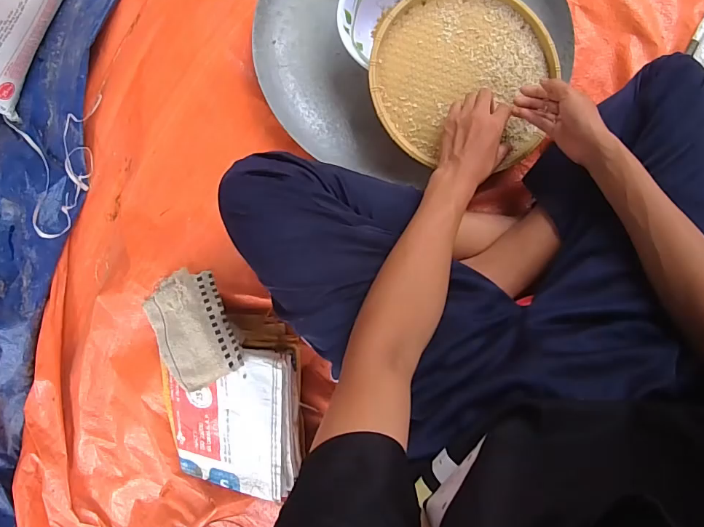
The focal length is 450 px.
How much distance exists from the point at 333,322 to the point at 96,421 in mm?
658

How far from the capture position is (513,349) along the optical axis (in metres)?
0.42

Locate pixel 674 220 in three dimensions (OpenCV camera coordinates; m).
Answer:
(0.323, -0.034, 0.362)

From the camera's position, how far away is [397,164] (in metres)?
0.66

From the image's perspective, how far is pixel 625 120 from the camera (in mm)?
448

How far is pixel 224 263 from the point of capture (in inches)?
27.25

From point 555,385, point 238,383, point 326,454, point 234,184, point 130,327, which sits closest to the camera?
point 326,454

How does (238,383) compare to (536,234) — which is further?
(238,383)

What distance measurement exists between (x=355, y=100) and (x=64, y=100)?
61.8 centimetres

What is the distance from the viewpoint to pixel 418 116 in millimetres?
584

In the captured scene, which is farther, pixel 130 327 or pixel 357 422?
pixel 130 327

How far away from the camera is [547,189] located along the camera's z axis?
546 mm

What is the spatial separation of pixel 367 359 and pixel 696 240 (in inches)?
13.25

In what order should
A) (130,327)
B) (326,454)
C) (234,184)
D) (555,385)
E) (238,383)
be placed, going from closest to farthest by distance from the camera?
(326,454)
(555,385)
(234,184)
(238,383)
(130,327)

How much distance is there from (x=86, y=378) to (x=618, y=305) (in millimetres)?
910

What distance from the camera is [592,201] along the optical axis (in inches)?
19.18

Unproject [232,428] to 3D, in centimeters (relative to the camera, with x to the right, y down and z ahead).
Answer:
(-19.0, 26.9, 66.8)

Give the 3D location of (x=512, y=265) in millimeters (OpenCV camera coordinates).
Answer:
(196, 5, 527)

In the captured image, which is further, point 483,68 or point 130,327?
point 130,327

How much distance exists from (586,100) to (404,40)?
0.26 m

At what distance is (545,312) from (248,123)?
519 mm

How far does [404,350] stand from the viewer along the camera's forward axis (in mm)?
403

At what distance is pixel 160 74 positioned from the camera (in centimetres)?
71.1
